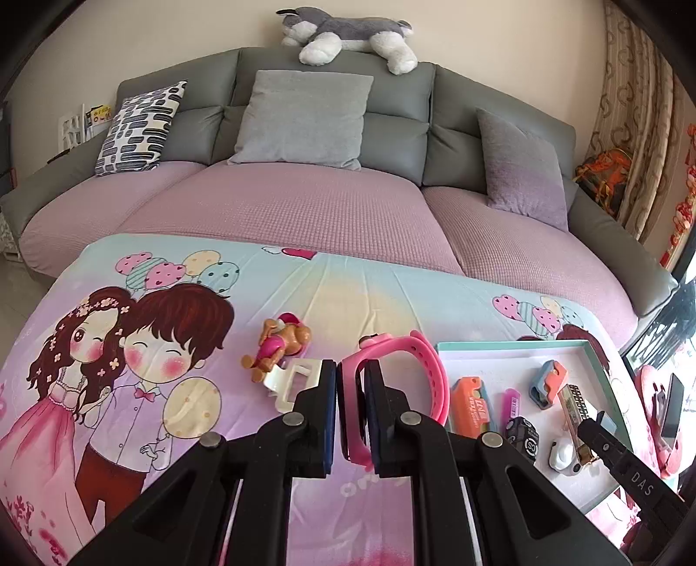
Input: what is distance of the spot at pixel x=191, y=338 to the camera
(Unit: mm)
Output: 254
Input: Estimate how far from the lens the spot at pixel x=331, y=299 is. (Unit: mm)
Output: 329
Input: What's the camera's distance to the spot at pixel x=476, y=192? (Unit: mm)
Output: 817
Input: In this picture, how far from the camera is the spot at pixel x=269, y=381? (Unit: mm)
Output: 213
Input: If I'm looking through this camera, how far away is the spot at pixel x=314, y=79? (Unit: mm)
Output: 650
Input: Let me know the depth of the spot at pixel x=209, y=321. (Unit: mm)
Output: 274
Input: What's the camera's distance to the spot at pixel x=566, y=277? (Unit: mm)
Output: 496
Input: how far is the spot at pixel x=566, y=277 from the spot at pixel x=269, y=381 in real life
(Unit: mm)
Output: 684
